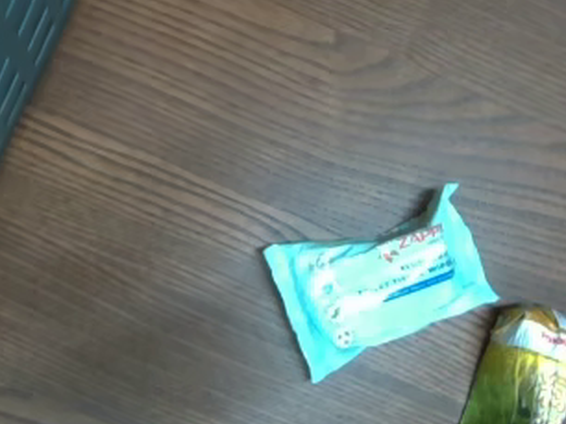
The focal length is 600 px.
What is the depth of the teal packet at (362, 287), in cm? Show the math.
Real size ≈ 12.3 cm
Opposite edges: (289, 316), (474, 245)
Size in pixels = √((474 - 289)² + (316 - 245)²) = 198 px
Distance from the camera = focal length × real size / size in pixels = 600 × 12.3 / 198 = 37.3 cm
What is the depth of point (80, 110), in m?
0.369
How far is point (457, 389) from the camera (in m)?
0.383
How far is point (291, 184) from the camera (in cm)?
37.9
